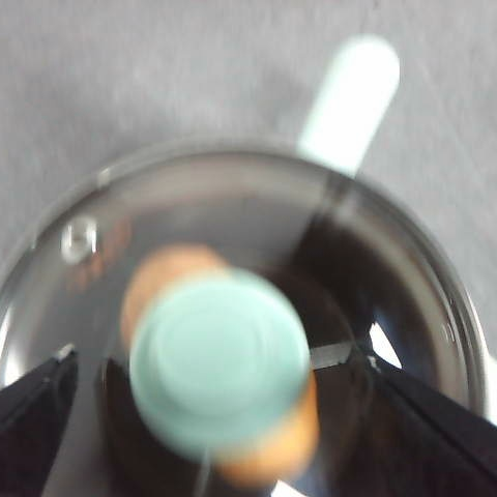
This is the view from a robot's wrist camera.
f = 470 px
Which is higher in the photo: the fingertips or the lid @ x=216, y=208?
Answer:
the lid @ x=216, y=208
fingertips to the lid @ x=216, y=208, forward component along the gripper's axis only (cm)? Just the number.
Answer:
6.9
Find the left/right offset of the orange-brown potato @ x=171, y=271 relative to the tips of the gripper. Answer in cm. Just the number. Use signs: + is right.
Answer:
-1.7
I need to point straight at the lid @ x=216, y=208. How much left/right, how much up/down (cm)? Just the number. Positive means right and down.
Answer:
(+0.0, -2.2)
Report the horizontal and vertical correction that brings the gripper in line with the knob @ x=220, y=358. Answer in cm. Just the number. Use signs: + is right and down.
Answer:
(+0.0, -0.8)
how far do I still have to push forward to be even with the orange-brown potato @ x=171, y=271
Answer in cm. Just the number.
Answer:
5.2
